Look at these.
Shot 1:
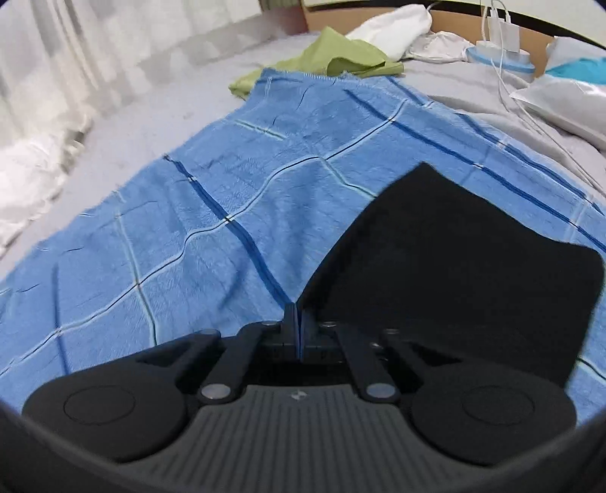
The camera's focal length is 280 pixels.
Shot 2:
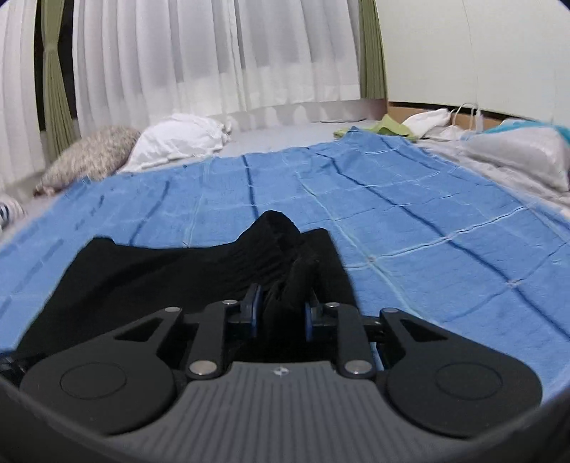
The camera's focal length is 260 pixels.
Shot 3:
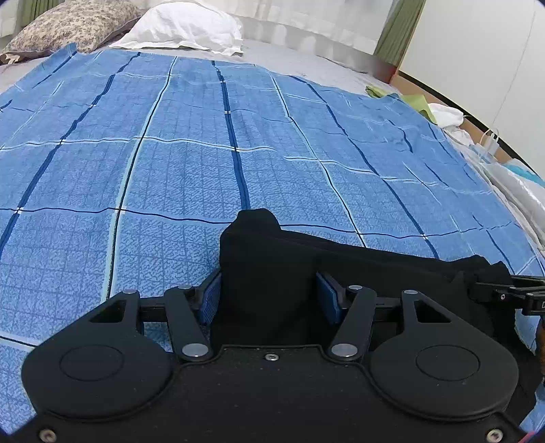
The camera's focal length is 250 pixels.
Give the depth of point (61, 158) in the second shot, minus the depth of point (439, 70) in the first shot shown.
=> 21.7 inches
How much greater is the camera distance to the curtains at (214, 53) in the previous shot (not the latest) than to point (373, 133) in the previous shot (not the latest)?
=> 24.4 inches
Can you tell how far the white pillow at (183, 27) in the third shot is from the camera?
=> 25.1 inches
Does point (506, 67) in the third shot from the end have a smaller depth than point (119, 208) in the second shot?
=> Yes
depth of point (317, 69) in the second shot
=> 58.2 inches
